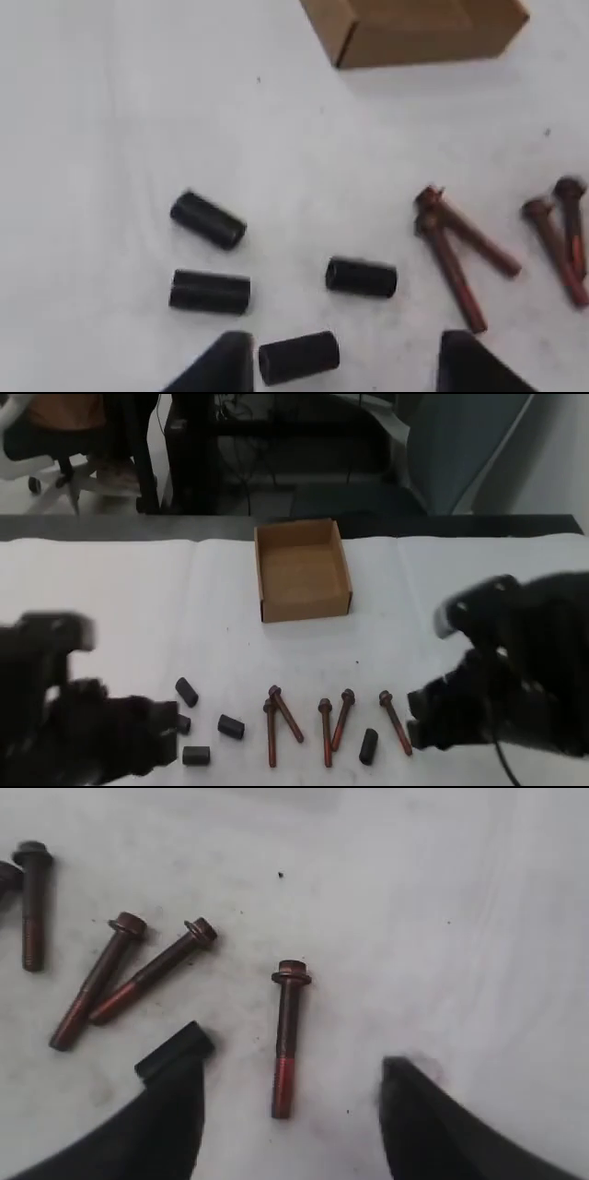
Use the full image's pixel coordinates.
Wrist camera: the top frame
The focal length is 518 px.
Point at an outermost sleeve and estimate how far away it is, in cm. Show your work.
Pixel: (299, 357)
Opposite edges: (260, 366), (337, 349)
Span in pixels = sqrt((337 - 260)**2 + (366 - 349)**2) = 79 px
Physical span ~ 3.5 cm
Depth = focal length * physical span / span in pixels = 518 * 3.5 / 79 = 22.9 cm
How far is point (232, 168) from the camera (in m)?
0.28
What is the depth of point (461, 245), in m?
0.30
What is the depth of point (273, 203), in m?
0.28
